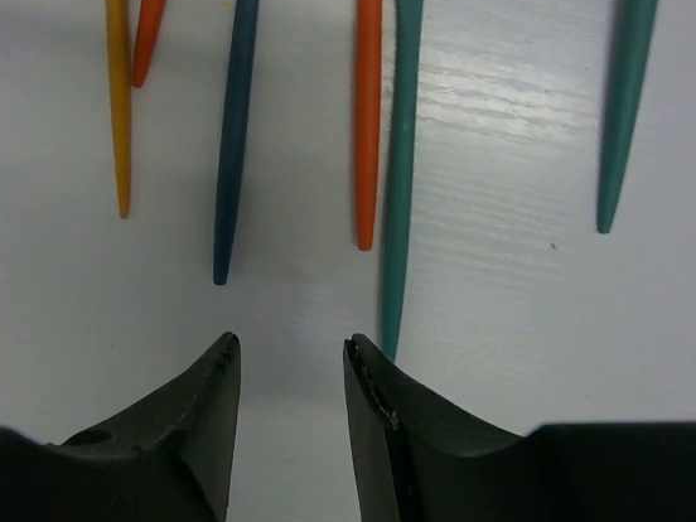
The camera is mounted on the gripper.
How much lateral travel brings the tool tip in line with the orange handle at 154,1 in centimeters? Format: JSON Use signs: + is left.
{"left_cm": 4.2}
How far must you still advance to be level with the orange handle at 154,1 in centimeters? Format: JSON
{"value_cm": 8.1}
